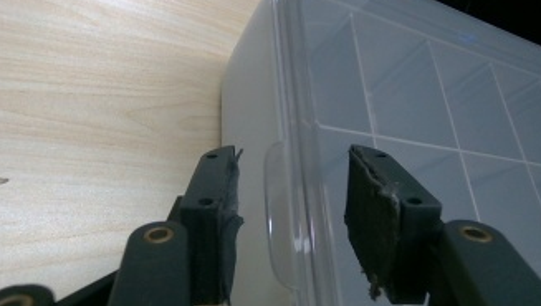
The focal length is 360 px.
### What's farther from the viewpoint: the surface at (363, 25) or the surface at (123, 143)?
The surface at (363, 25) is further.

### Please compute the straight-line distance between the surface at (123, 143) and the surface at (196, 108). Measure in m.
Roughly 0.044 m.

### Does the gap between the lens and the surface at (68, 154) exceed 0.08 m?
Yes

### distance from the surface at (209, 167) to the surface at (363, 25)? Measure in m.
That's roughly 0.150 m.

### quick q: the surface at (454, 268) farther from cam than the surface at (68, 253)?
No

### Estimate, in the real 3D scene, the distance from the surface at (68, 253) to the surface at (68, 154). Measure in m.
Best guess: 0.043 m.

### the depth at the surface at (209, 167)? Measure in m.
About 0.091 m.

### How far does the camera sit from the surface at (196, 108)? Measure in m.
Roughly 0.196 m.

